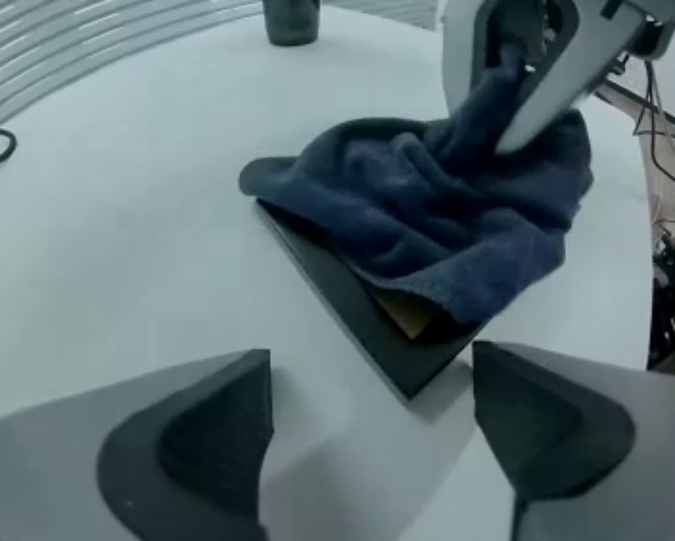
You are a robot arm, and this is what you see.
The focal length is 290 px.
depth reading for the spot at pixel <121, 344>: 4.9 inches
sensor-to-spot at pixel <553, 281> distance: 5.4 inches
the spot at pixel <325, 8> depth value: 16.2 inches
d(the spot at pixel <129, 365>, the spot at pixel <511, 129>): 8.0 inches
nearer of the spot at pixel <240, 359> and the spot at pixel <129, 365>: the spot at pixel <240, 359>
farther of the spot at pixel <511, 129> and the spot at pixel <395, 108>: the spot at pixel <395, 108>
